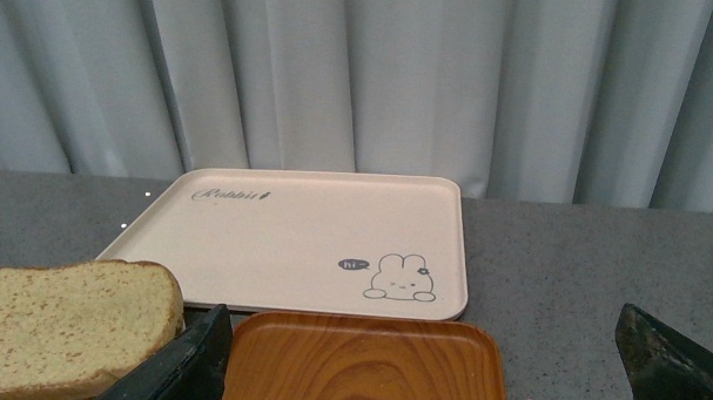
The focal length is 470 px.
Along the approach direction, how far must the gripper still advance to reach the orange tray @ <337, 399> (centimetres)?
That'd be 15.6 centimeters.

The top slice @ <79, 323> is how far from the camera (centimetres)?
The top slice @ <79, 323> sits about 32.6 centimeters away.

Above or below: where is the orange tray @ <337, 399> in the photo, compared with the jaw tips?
In the photo, the orange tray @ <337, 399> is below the jaw tips.

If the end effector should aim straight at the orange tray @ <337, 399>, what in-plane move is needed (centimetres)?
That's 3.8 centimeters to the left and 22.9 centimeters down.

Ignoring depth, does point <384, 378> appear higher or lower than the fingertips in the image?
In the image, point <384, 378> appears lower than the fingertips.

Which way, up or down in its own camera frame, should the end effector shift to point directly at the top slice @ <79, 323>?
Down, in its own frame.

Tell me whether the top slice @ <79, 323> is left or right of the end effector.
Left, judging by the image.

